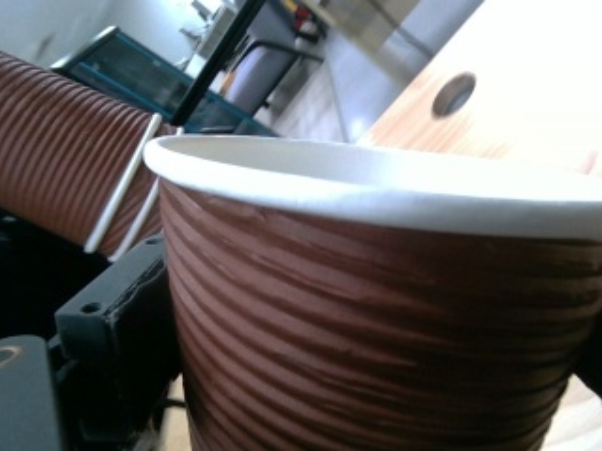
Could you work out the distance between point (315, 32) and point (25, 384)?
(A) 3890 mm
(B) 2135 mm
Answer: (A)
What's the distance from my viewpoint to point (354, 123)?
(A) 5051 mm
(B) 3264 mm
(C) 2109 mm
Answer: (C)
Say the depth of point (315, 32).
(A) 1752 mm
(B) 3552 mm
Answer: (B)
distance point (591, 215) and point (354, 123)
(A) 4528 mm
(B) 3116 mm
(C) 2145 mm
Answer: (C)
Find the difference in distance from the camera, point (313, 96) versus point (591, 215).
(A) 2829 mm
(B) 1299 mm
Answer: (A)
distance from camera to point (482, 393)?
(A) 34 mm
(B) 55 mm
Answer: (B)
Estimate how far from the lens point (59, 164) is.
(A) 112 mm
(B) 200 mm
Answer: (B)
